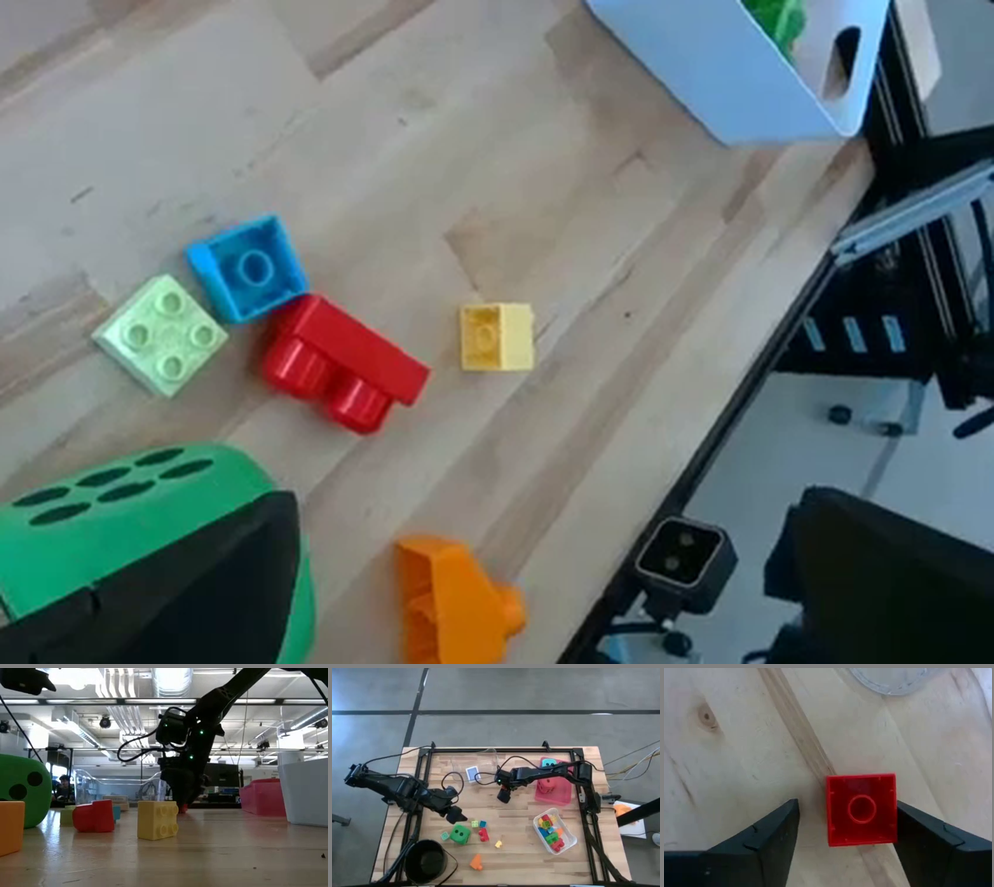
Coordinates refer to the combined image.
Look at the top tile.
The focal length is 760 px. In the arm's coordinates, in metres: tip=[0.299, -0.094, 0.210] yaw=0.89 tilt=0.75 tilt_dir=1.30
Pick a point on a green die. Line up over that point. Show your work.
Green die: pixel (104, 536)
Going straight down, the gripper lands at: (126, 407)
Gap right in the image ≈ -0.026 m
Gap up in the image ≈ -0.029 m
Image right, in the arm's axes = (cos(yaw), sin(yaw)) = (cos(0.89), sin(0.89)) = (0.629, 0.777)
Image up, in the arm's axes = (-sin(yaw), cos(yaw)) = (-0.777, 0.629)
Move = gap right * image right + gap up * image up = -0.026 * (0.629, 0.777) + (-0.029) * (-0.777, 0.629) = (0.006, -0.038) m
Target = tip + move = (0.299, -0.094) + (0.006, -0.038) = (0.305, -0.132) m
Distance to move = sqrt(0.006^2 + (-0.038)^2) = 0.038 m
Lined up before moving (within 0.02 m)? 0.038 >= 0.02, so no
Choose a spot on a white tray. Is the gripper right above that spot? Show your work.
White tray: pixel (739, 45)
Going straight down, the gripper lands at: (126, 407)
Gap right in the image ≈ 0.298 m
Gap up in the image ≈ 0.181 m
Image right, in the arm's axes = (cos(yaw), sin(yaw)) = (cos(0.89), sin(0.89)) = (0.629, 0.777)
Image up, in the arm's axes = (-sin(yaw), cos(yaw)) = (-0.777, 0.629)
Move = gap right * image right + gap up * image up = 0.298 * (0.629, 0.777) + 0.181 * (-0.777, 0.629) = (0.047, 0.345) m
Target = tip + move = (0.299, -0.094) + (0.047, 0.345) = (0.346, 0.251) m
Distance to move = sqrt(0.047^2 + 0.345^2) = 0.348 m
Lined up (within 0.02 m)? 0.348 >= 0.02, so no
